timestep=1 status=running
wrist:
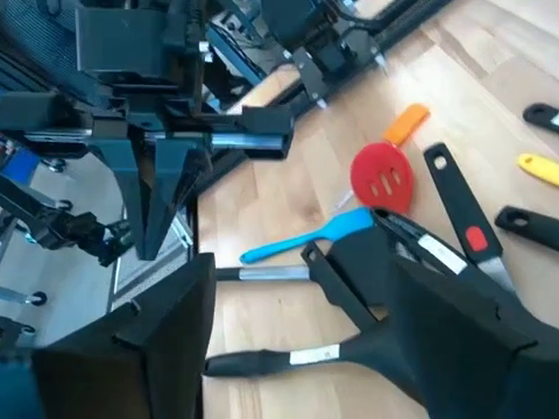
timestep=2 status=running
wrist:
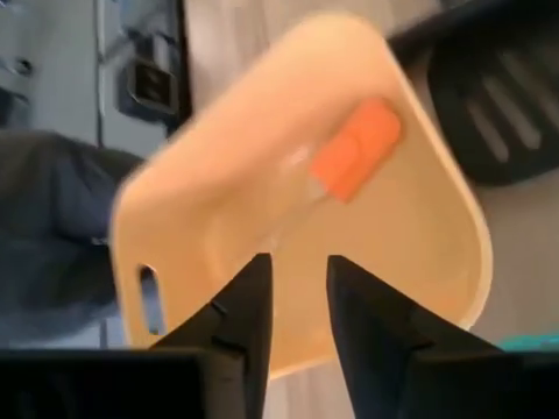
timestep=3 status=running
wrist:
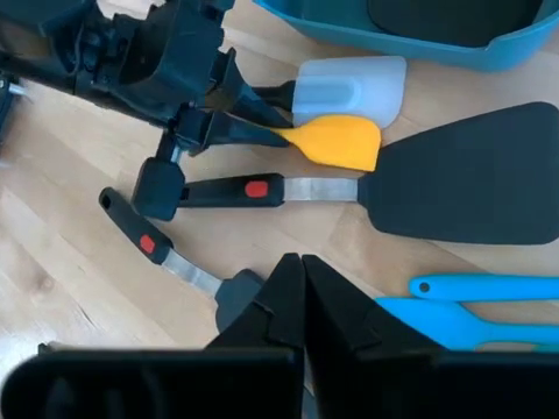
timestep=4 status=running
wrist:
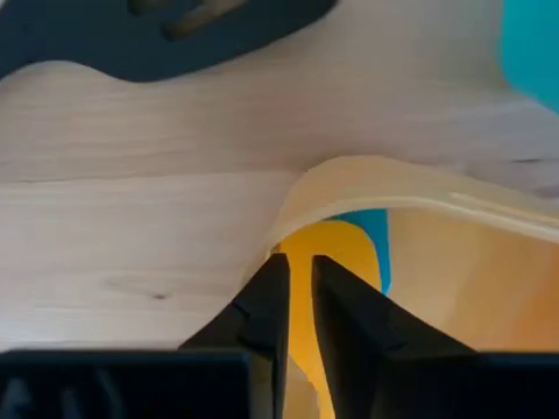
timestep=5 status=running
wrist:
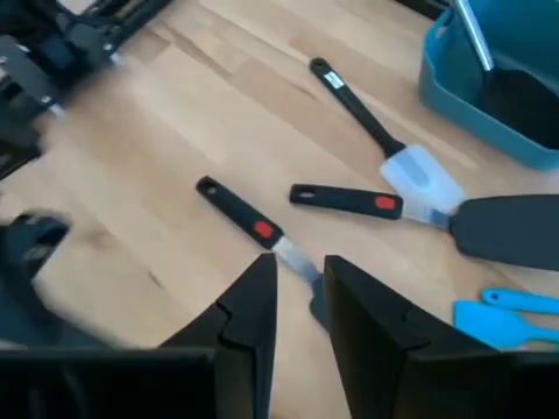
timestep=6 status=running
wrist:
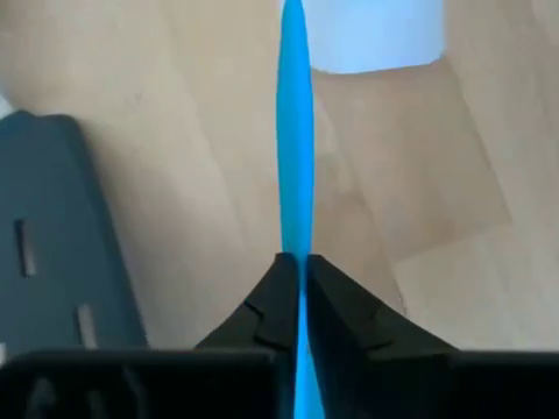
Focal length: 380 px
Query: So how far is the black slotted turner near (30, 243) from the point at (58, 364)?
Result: Around 4.7 inches, point to point.
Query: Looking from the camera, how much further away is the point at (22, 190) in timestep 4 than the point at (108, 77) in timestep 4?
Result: I'd say 0.9 inches.
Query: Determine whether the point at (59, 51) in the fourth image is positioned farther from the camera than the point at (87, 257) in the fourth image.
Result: no
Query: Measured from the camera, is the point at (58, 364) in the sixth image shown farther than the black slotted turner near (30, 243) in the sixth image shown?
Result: no
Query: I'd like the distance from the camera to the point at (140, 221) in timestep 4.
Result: Around 6.8 inches.
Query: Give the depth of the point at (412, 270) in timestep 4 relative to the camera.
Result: The point at (412, 270) in timestep 4 sits about 6.7 inches away.
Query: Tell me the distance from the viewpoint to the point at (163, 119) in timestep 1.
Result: It's 9.0 inches away.
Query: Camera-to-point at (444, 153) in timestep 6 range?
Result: I'd estimate 5.5 inches.
